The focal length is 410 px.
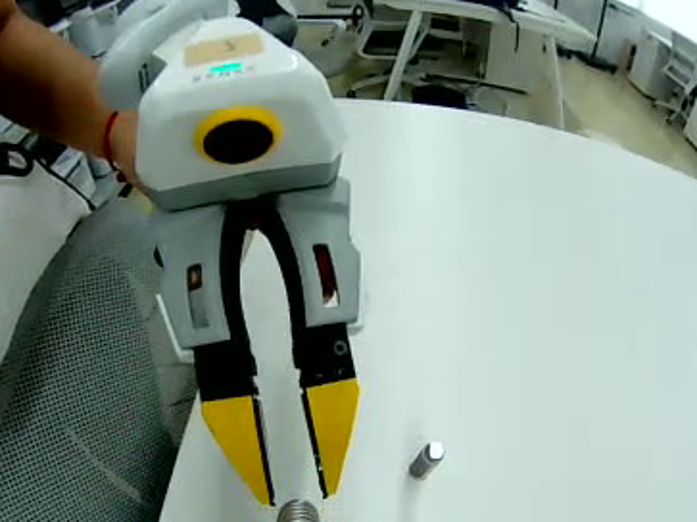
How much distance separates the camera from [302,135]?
13.5 cm

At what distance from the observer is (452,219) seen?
49.0cm

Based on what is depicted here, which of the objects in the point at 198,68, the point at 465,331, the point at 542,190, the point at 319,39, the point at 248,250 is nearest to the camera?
the point at 198,68

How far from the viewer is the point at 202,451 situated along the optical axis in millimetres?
294

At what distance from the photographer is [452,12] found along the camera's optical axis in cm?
166.4

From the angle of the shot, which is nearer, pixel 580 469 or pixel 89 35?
pixel 580 469

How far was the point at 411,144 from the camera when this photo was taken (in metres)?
0.609

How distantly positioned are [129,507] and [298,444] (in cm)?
17.0

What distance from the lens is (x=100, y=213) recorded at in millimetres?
294

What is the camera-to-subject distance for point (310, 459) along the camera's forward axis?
0.294 metres

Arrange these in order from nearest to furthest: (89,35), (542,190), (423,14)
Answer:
1. (542,190)
2. (89,35)
3. (423,14)

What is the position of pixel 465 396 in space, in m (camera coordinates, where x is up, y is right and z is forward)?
(-0.115, 0.106, 0.333)

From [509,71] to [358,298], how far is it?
292.9cm

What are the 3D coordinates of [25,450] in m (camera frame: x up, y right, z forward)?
(-0.130, -0.240, 0.206)

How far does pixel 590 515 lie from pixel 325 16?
3771 millimetres

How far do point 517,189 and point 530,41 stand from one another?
2.411 metres

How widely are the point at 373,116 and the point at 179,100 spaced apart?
2.004ft

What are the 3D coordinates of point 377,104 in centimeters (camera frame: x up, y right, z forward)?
(29.1, 5.8, 71.1)

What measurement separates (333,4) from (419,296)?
3.468 meters

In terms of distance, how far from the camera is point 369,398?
0.332 metres

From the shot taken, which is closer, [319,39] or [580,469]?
[580,469]

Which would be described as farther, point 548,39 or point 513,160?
point 548,39

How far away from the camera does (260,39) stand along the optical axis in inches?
4.83
